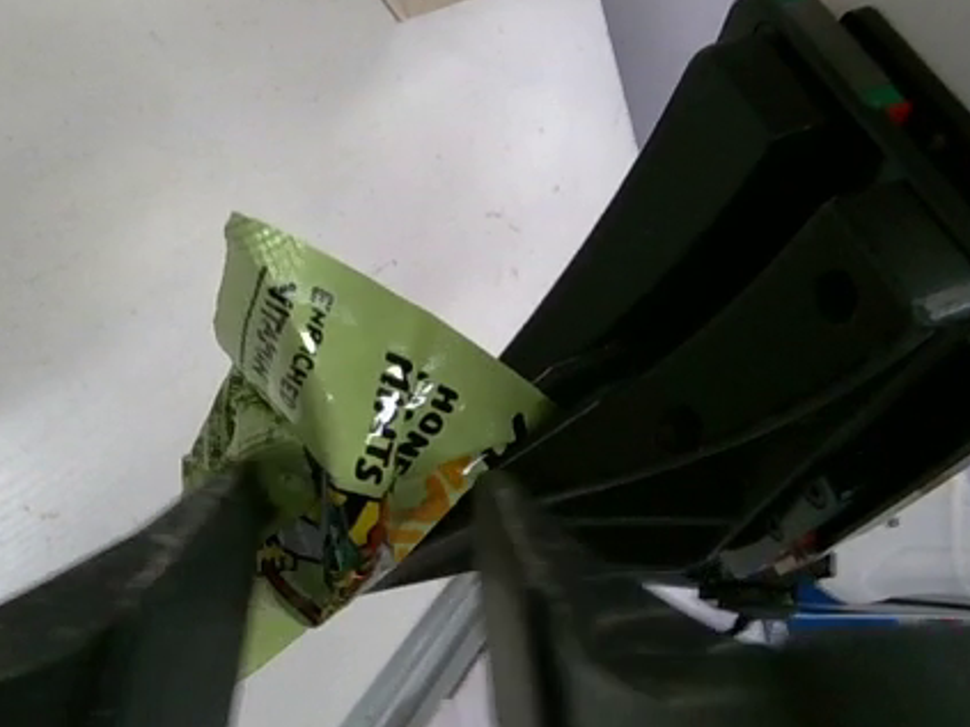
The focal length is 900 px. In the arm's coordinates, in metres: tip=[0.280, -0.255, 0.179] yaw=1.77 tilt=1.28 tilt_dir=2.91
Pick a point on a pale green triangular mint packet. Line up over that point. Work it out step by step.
Pale green triangular mint packet: at (370, 413)
Going straight down, the gripper lands at: (363, 488)
Error right in the image ≈ -0.014 m
Error up in the image ≈ 0.010 m
Image right, in the arm's axes = (cos(yaw), sin(yaw)) = (cos(1.77), sin(1.77)) = (-0.198, 0.980)
Image up, in the arm's axes = (-sin(yaw), cos(yaw)) = (-0.980, -0.198)
Move = error right × image right + error up × image up = -0.014 × (-0.198, 0.980) + 0.010 × (-0.980, -0.198) = (-0.007, -0.016) m
Target = tip + move = (0.280, -0.255) + (-0.007, -0.016) = (0.273, -0.271) m
Length of the move = √((-0.007)² + (-0.016)²) = 0.017 m
Lined up to begin with (within 0.02 m)? 0.017 < 0.02, so yes
